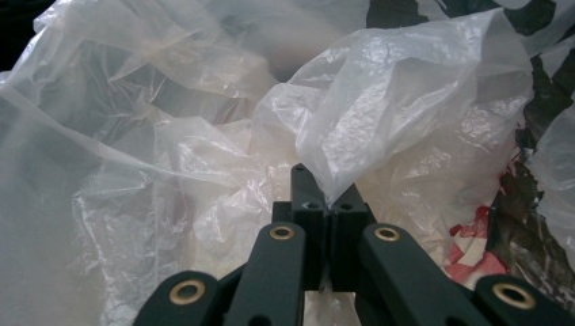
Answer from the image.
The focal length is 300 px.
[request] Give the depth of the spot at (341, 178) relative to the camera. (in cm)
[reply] about 9.1 cm
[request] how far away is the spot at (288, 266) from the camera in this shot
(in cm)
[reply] about 6.2 cm
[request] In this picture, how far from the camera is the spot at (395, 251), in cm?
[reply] about 6.7 cm
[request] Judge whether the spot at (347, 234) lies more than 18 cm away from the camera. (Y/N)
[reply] N
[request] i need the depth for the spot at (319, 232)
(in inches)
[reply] about 3.2 in
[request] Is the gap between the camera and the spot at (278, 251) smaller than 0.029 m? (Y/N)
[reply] N
